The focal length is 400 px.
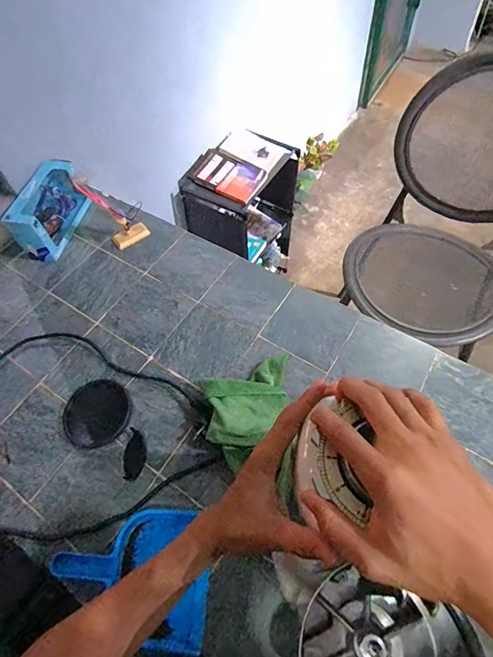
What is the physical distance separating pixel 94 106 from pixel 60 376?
1003 mm

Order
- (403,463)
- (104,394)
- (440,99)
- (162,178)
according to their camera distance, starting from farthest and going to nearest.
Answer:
(162,178), (440,99), (104,394), (403,463)

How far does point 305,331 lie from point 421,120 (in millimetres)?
686

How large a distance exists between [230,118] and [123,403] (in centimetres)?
155.5

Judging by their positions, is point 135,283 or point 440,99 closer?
point 135,283

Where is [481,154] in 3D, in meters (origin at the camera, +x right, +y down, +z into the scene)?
(0.602, -0.450, 1.006)

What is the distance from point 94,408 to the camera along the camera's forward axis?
0.729 m

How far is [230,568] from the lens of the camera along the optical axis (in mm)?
598

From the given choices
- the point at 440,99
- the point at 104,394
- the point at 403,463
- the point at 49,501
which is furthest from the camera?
the point at 440,99

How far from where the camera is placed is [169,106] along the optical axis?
1.527m

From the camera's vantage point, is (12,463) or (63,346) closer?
(12,463)

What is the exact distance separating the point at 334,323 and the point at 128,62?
1152 mm

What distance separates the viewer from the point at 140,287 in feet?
2.840

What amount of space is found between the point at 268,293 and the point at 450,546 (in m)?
0.619

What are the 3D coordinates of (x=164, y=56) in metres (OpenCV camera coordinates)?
(-0.290, -0.960, 1.331)

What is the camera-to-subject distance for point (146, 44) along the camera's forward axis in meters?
1.238

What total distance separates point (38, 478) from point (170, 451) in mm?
226

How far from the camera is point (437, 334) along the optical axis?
98.9cm

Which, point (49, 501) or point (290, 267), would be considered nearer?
point (49, 501)

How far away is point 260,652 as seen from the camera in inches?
21.61

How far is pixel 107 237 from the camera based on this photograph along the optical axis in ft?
3.139

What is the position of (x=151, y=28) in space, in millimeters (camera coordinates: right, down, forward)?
(-304, -958, 1197)

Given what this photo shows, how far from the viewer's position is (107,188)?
5.224 ft
